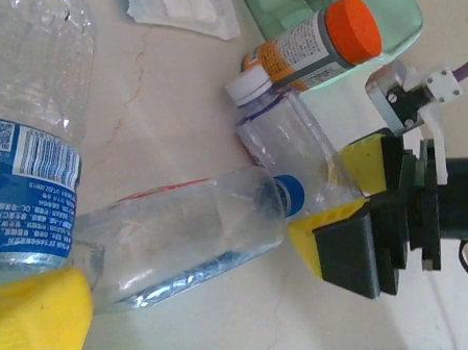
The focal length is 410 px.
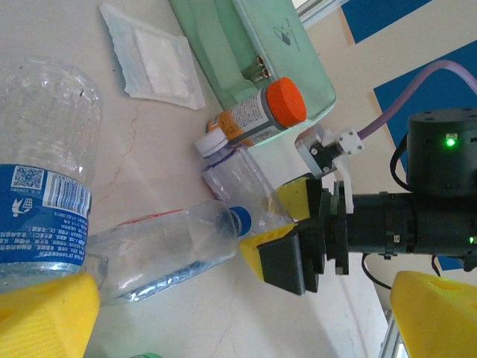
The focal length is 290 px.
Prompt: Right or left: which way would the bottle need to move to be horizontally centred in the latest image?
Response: right

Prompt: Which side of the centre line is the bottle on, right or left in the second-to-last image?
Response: left

